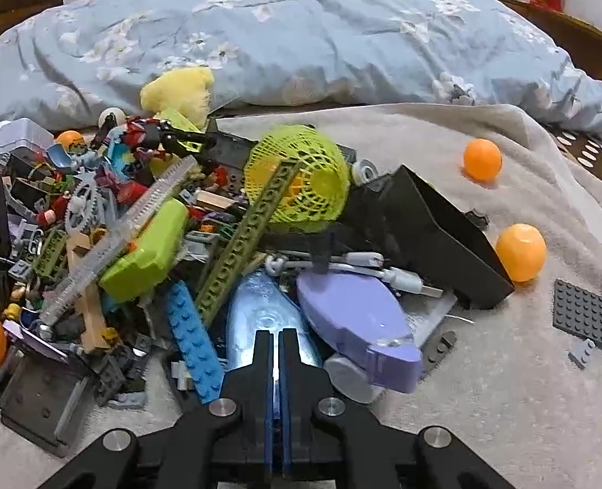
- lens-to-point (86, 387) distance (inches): 5.4
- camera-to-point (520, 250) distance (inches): 7.4
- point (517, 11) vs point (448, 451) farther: point (517, 11)
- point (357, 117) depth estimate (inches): 15.3
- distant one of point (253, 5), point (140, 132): point (253, 5)
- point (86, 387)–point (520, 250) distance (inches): 10.5
